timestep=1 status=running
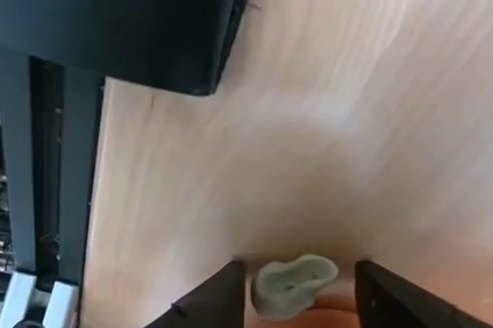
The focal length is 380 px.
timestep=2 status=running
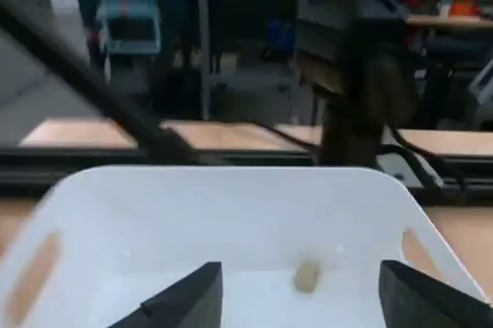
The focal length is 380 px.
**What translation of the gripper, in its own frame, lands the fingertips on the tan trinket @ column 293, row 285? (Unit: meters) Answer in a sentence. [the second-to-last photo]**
The arm brings its fingertips to the tan trinket @ column 293, row 285 by translating the gripper 0.002 metres left, 0.000 metres down and 0.006 metres back.

